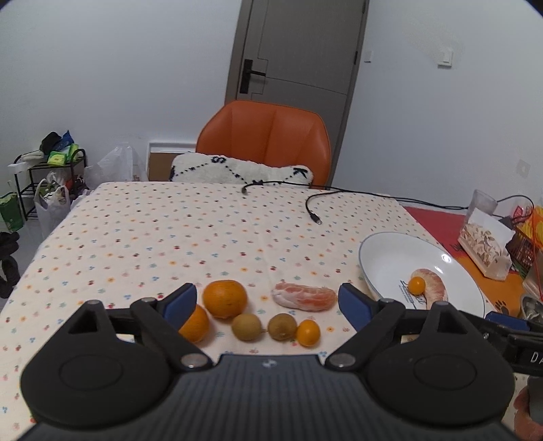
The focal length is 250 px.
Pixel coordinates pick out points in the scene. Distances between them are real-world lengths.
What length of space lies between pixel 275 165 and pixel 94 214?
0.67 metres

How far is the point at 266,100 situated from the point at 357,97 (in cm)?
65.3

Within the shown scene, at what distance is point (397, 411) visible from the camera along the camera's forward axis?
38 mm

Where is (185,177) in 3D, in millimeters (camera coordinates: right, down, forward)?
(-271, -160, 780)

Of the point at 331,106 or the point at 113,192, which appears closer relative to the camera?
the point at 113,192

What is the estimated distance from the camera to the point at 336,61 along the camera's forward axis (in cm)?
145.7

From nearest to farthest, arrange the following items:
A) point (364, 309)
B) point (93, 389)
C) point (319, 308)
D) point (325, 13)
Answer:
point (93, 389)
point (364, 309)
point (319, 308)
point (325, 13)

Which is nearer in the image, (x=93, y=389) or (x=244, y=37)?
(x=93, y=389)

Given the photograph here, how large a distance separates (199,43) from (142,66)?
40.1 centimetres

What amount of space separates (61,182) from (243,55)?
1.49 m

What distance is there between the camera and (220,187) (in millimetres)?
513

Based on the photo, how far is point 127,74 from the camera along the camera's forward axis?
1.24m

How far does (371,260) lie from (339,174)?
1.61 m

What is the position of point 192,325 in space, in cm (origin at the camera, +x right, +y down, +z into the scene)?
(-6.4, 8.3, 19.4)

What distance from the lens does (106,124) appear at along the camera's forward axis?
1373 millimetres

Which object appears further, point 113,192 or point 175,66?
point 175,66

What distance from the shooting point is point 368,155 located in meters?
1.48

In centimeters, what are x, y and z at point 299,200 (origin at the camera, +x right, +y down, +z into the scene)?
(6.2, -5.4, 51.6)

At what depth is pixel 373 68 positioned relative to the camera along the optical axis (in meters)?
1.33

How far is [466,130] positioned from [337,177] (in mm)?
1155

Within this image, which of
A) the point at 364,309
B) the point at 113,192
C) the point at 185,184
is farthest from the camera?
the point at 185,184

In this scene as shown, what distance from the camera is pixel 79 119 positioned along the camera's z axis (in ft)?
4.22

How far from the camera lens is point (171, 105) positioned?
143.5 cm
